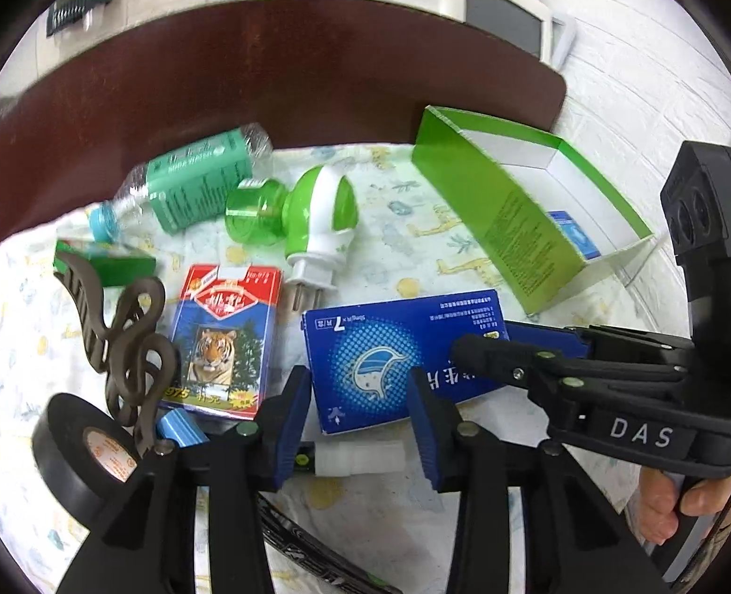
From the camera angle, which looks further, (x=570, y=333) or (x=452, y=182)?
(x=452, y=182)

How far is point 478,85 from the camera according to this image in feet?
0.74

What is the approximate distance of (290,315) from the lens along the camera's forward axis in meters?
0.16

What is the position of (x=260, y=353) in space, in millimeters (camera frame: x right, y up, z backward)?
(-51, -27, -131)

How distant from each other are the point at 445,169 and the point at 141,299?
26.2 centimetres

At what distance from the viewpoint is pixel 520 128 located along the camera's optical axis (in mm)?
276

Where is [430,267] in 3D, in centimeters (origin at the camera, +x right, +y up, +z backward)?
(4.6, 2.1, -20.2)

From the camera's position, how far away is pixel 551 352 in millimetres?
90

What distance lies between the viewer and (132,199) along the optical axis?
14.2cm

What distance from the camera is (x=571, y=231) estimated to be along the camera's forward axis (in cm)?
17.4

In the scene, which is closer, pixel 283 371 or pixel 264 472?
pixel 264 472

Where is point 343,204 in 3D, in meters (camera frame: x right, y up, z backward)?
(-0.012, 0.051, -0.153)

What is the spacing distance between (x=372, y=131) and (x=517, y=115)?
202 mm

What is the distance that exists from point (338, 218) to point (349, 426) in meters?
0.10

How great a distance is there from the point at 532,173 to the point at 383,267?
309 mm

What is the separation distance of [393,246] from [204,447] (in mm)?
176

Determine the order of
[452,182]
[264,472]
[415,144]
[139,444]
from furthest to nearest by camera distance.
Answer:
[415,144], [452,182], [139,444], [264,472]

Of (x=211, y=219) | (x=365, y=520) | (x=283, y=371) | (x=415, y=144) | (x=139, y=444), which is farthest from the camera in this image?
(x=415, y=144)

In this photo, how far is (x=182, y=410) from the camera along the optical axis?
3.86 inches

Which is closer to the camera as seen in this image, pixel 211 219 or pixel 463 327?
pixel 463 327

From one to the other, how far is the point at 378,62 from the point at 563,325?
0.27 meters

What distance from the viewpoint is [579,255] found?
5.44 inches

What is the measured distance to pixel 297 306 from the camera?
16.3 cm
